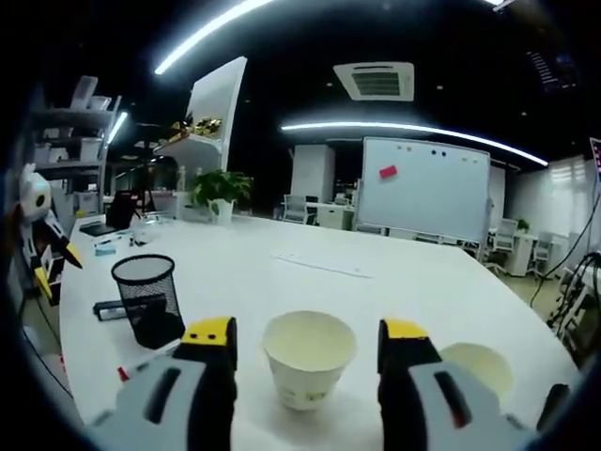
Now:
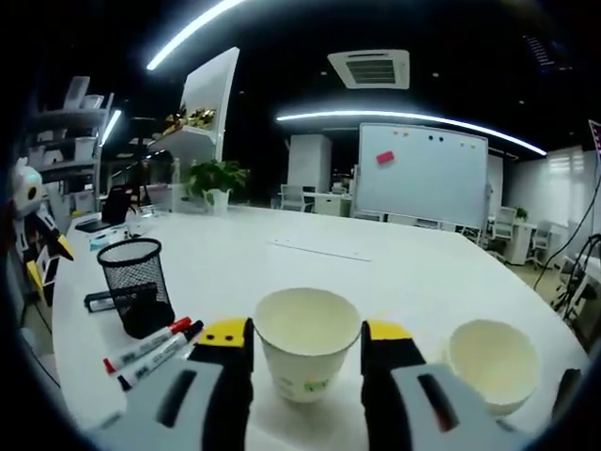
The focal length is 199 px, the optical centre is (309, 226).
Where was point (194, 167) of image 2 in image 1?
[200, 177]
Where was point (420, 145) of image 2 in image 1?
[423, 159]
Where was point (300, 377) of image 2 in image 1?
[301, 388]
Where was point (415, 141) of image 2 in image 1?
[418, 155]
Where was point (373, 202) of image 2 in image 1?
[375, 215]
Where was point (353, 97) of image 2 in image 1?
[358, 108]
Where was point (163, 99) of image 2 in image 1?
[170, 104]
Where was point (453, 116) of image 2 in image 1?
[456, 127]
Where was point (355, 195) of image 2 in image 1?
[357, 208]
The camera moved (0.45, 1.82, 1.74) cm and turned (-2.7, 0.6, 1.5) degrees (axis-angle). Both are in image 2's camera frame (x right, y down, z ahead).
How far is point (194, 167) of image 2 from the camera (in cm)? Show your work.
In image 1: (200, 177)
Lens distortion: too large to triangulate
Depth by eye ≈ 92.4 cm
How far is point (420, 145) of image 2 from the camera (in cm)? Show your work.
In image 1: (423, 159)
Lens distortion: too large to triangulate
Depth by eye ≈ 102.4 cm
